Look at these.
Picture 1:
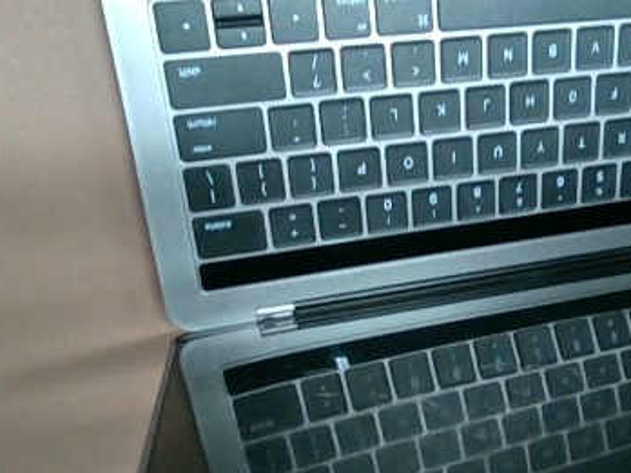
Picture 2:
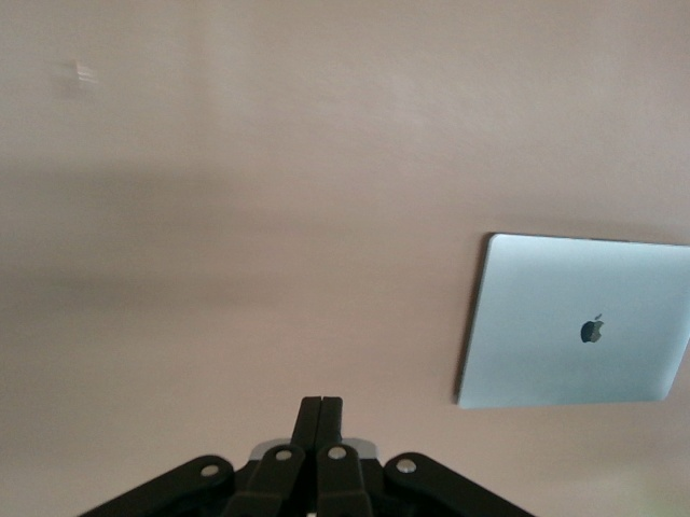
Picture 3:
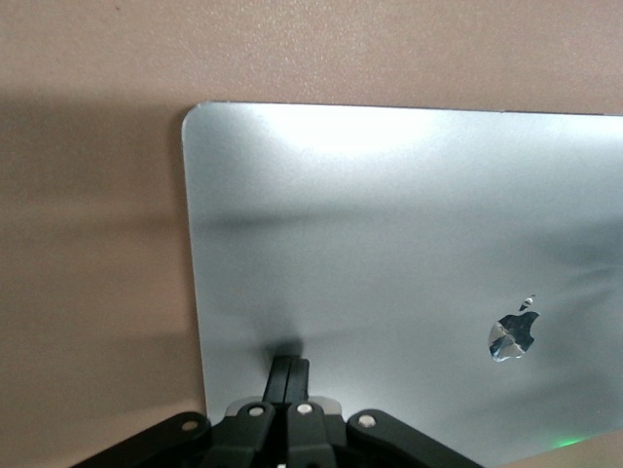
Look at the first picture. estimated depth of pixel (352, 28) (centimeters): 26.1
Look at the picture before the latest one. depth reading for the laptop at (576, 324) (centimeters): 49.3
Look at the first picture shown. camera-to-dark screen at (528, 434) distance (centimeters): 17.2
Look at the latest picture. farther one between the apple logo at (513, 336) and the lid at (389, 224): apple logo
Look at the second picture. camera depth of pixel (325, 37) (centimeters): 35.9
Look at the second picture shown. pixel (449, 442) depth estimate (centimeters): 51.2
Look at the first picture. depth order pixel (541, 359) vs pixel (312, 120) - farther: pixel (312, 120)
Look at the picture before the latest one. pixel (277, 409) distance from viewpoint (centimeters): 45.3
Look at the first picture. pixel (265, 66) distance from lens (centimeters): 26.0
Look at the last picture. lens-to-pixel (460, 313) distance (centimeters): 18.5
